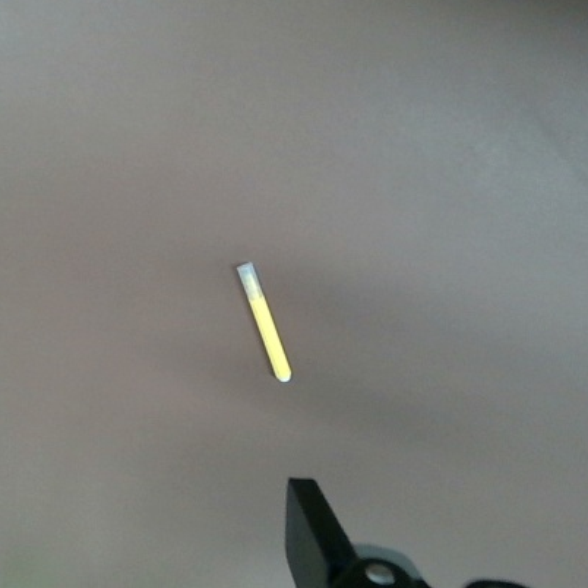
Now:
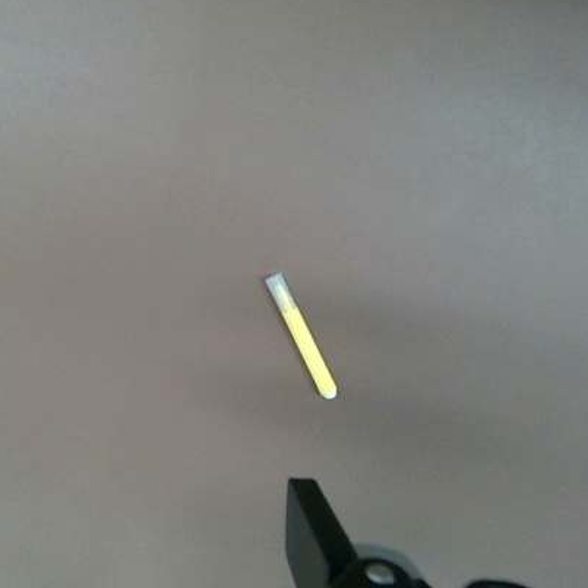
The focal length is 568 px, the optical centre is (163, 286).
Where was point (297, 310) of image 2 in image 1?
[263, 299]
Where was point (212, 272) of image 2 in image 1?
[188, 256]
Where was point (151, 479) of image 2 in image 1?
[111, 442]
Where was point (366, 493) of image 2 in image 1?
[307, 469]
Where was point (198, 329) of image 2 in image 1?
[169, 308]
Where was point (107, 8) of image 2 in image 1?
out of view
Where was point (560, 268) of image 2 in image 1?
[502, 282]
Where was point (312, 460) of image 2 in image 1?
[263, 437]
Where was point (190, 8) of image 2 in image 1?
[194, 0]
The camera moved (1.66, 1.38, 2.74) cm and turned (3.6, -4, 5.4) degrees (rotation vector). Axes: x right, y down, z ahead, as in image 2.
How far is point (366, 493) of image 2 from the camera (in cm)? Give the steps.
Same point in image 1: (307, 469)
Lens distortion: small
With the camera's turn undone = (307, 469) rotated by (-3.6, 4, -5.4) degrees = (373, 497)
Shift in x = 373 − 366 = 7 px, too small to triangulate
Depth ≈ 56.2 cm
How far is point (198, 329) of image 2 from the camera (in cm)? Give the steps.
Same point in image 1: (169, 308)
Lens distortion: small
With the camera's turn undone = (169, 308) rotated by (-3.6, 4, -5.4) degrees = (213, 341)
Shift in x = 213 − 198 = 15 px
Pixels from centre = 213 − 163 = 50 px
Depth = (focal length × move right − pixels from centre × move ahead) / shift = (568 × 1.66 − 50 × 2.74) / 15 = (942.88 − 137) / 15 = 805.88 / 15 = 53.7 cm
